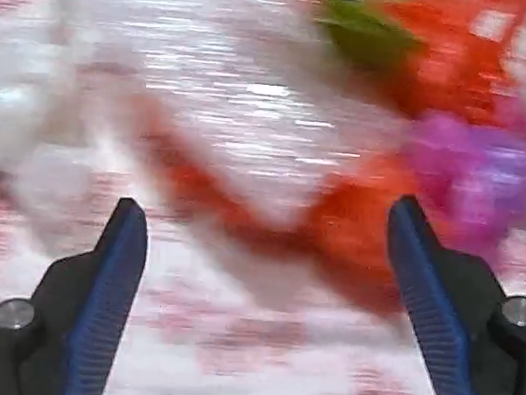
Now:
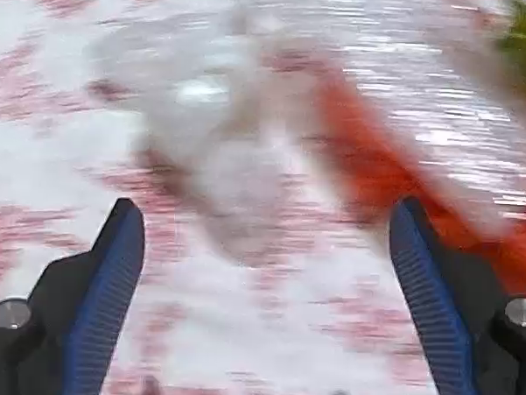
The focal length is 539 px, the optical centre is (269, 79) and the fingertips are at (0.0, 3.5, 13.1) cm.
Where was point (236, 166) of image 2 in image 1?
[45, 167]
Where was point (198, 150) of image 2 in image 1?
[13, 154]
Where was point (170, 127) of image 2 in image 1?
out of view
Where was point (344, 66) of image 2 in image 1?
[143, 66]
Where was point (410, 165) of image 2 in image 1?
[196, 159]
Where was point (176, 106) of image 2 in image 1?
out of view
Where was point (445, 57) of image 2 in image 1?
[254, 50]
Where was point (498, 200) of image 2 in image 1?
[284, 189]
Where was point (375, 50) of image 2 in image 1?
[179, 48]
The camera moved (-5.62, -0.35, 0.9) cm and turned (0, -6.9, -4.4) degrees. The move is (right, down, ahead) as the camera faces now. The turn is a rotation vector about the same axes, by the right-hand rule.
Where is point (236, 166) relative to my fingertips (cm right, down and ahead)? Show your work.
Match in image 1: (45, 167)
Lens distortion: too large to triangulate
Depth by eye ≈ 21.0 cm
Right of the camera = (x − centre x) × depth ÷ focal length = (236 − 269) × 21.0 ÷ 539 = -1.3 cm
Down from the camera = (y − centre y) × depth ÷ focal length = (166 − 79) × 21.0 ÷ 539 = 3.4 cm
Offset = (right, down, depth) − fingertips = (-1.3, 3.4, 21.0) − (0.0, 3.5, 13.1) = (-1.3, -0.1, 7.9) cm
Would closing now pinch that exact spot? no
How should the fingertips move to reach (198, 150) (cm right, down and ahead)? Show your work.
Match in image 1: (13, 154)
Lens distortion: too large to triangulate
Depth by eye ≈ 20.9 cm
Right of the camera = (x − centre x) × depth ÷ focal length = (198 − 269) × 20.9 ÷ 539 = -2.8 cm
Down from the camera = (y − centre y) × depth ÷ focal length = (150 − 79) × 20.9 ÷ 539 = 2.8 cm
Offset = (right, down, depth) − fingertips = (-2.8, 2.8, 20.9) − (0.0, 3.5, 13.1) = (-2.8, -0.7, 7.8) cm
Would closing now pinch that exact spot? no
